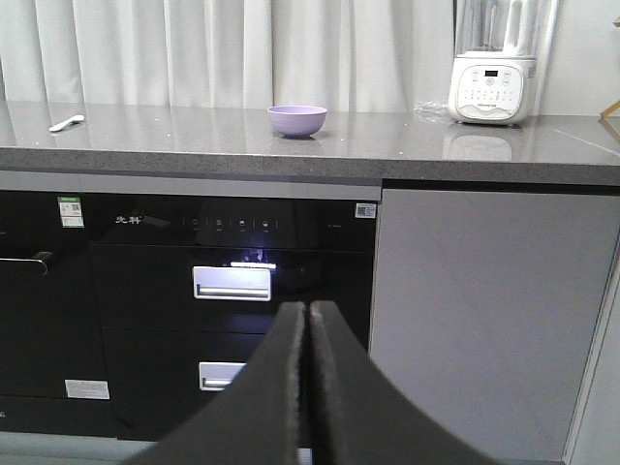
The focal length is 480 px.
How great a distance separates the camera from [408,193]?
916 mm

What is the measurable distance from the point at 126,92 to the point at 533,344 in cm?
133.0

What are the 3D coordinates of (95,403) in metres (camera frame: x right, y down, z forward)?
(-0.499, 0.431, 1.137)

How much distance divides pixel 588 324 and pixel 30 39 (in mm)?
1670

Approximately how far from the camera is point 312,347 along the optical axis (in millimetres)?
100

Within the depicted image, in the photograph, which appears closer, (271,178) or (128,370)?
(271,178)

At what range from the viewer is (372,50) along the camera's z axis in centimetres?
143.1

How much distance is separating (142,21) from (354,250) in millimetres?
975

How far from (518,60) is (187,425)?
127.3 cm

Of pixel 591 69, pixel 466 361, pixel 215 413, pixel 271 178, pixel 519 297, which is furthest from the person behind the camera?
pixel 591 69

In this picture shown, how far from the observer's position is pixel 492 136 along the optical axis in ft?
3.642

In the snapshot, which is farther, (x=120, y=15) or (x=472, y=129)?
(x=120, y=15)

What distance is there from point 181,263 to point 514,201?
2.190 ft

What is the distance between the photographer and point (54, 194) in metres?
0.956

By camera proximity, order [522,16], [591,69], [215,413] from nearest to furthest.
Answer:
[215,413]
[522,16]
[591,69]

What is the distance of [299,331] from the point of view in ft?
0.324

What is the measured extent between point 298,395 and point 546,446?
131.3 centimetres

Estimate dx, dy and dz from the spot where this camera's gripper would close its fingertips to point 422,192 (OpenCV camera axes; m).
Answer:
(0.214, -0.080, 0.793)

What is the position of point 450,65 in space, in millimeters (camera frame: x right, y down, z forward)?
(417, -454, 1430)

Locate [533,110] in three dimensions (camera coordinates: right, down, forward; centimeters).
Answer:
(65.8, -31.8, 142.8)

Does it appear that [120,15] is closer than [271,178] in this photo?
No

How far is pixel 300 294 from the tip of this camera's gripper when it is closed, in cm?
90.1

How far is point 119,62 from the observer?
4.893 feet

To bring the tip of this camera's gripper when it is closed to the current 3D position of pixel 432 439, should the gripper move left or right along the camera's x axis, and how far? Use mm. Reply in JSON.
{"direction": "right", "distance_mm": 16}

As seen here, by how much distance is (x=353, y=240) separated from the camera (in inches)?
37.90

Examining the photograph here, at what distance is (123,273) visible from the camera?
3.322ft

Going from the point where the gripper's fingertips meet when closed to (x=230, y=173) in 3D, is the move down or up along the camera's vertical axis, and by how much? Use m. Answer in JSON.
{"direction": "up", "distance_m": 0.115}
